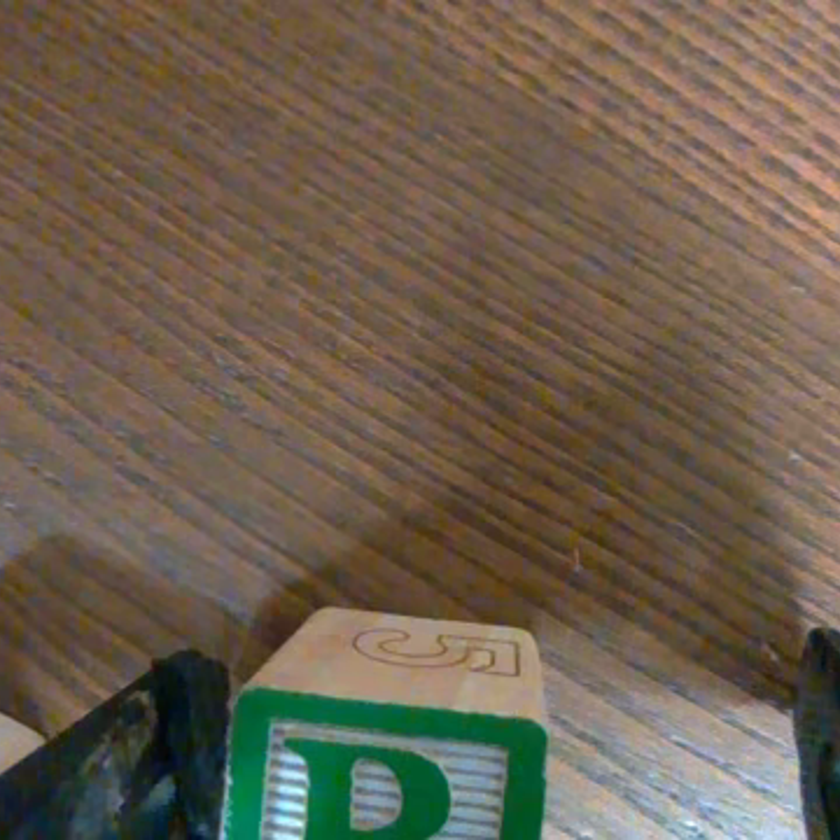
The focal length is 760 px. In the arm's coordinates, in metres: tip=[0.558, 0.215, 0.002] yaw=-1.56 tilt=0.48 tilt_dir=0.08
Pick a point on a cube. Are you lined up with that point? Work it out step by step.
Cube: pixel (388, 733)
Going straight down, the gripper lands at: (480, 689)
Gap right in the image ≈ -0.008 m
Gap up in the image ≈ 0.002 m
Image right, in the arm's axes = (cos(yaw), sin(yaw)) = (cos(-1.56), sin(-1.56)) = (0.011, -1.000)
Image up, in the arm's axes = (-sin(yaw), cos(yaw)) = (1.000, 0.011)
Move = gap right * image right + gap up * image up = -0.008 * (0.011, -1.000) + 0.002 * (1.000, 0.011) = (0.002, 0.008) m
Target = tip + move = (0.558, 0.215) + (0.002, 0.008) = (0.560, 0.223) m
Length of the move = sqrt(0.002^2 + 0.008^2) = 0.008 m
Lined up (within 0.02 m)? 0.008 < 0.02, so yes
